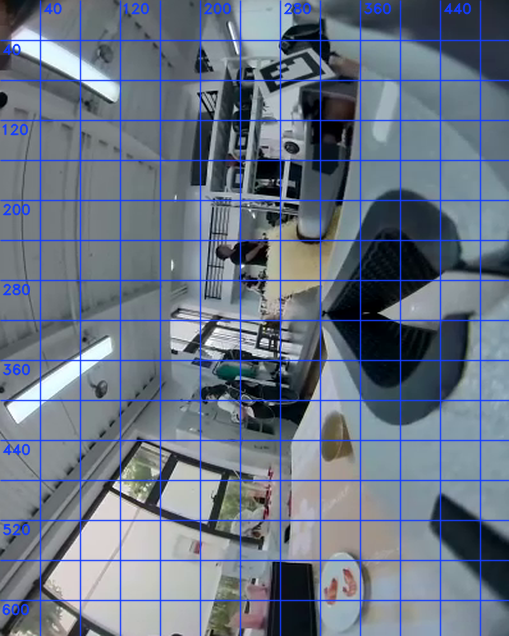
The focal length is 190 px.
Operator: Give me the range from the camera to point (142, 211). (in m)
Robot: ~2.35m
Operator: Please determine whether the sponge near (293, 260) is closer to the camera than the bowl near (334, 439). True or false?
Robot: true
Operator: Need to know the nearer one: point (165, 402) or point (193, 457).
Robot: point (193, 457)
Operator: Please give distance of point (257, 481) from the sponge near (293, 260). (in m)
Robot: ~3.13m
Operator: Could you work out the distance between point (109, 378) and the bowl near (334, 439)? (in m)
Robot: ~2.97m
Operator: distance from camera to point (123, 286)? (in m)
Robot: ~2.31m
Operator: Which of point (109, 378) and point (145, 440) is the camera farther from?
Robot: point (145, 440)
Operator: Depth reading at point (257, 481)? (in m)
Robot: ~2.26m
